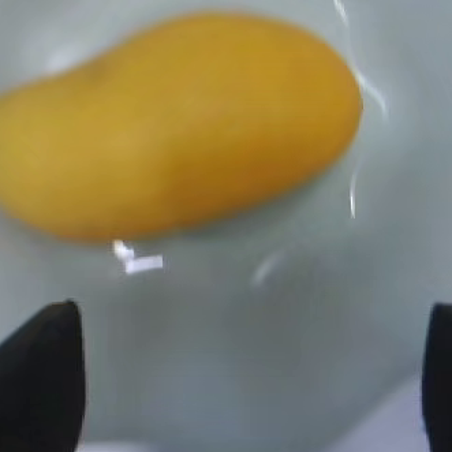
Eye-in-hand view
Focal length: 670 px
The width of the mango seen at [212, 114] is fifty-six millimetres.
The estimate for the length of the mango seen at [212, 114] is one hundred six millimetres.
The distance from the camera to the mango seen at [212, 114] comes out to one hundred seventy-eight millimetres.
